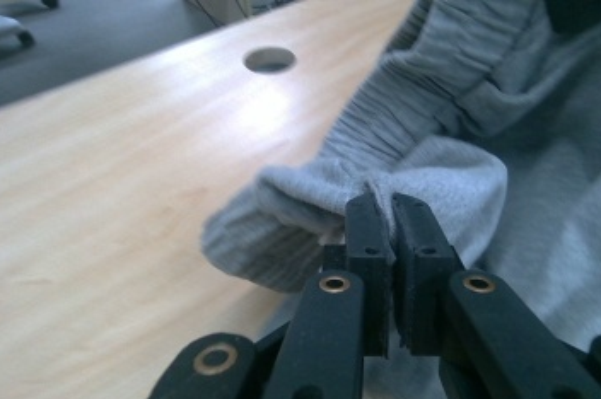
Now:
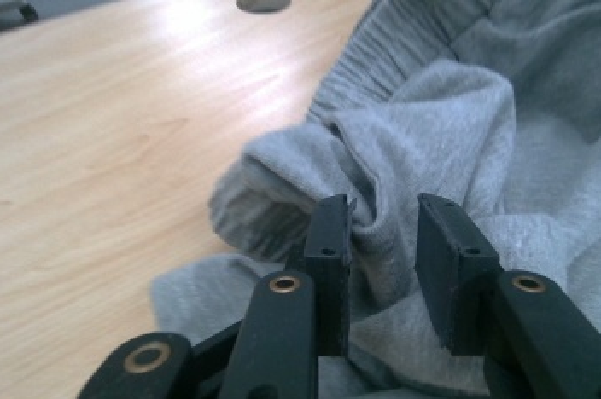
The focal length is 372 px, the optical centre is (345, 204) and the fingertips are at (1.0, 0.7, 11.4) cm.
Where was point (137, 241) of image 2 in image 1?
[170, 318]
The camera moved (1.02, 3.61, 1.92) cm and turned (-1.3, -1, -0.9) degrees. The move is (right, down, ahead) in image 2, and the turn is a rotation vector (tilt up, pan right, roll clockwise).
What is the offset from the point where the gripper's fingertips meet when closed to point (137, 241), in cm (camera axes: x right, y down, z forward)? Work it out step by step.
Match in image 1: (170, 318)
Lens distortion: small
Corrected for the turn = (170, 318) rotated by (1.3, 1, 0.9) degrees = (177, 305)
Shift in y = 305 - 241 = 64 px
Pixels from centre = 305 - 204 = 101 px
Depth = (focal length × move down - pixels from centre × move ahead) / shift = (372 × 3.61 - 101 × 1.92) / 64 = (1342.92 - 193.92) / 64 = 1149 / 64 = 18.0 cm
Right of the camera = (x - centre x) × depth / focal length = (137 - 345) × 18.0 / 372 = -10.1 cm
Down from the camera = (y - centre y) × depth / focal length = (241 - 204) × 18.0 / 372 = 1.8 cm
Offset = (right, down, depth) - fingertips = (-10.1, 1.8, 18.0) - (1.0, 0.7, 11.4) = (-11.1, 1.1, 6.6) cm
If I closed now, would that point be between the fingertips? no
